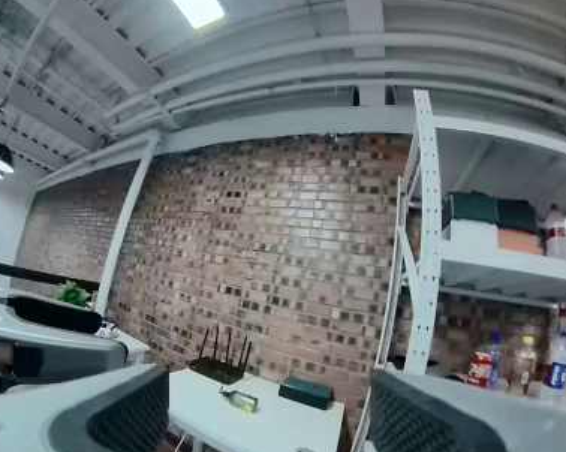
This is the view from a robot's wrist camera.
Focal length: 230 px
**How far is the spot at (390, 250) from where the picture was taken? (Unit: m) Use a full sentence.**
In this image, the depth of the spot at (390, 250) is roughly 1.15 m.

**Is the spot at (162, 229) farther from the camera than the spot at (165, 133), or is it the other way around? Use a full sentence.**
Comparing the spot at (165, 133) and the spot at (162, 229), the more distant object is the spot at (165, 133).

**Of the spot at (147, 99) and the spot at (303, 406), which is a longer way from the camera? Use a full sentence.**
Between the spot at (147, 99) and the spot at (303, 406), the more distant from the lens is the spot at (147, 99).

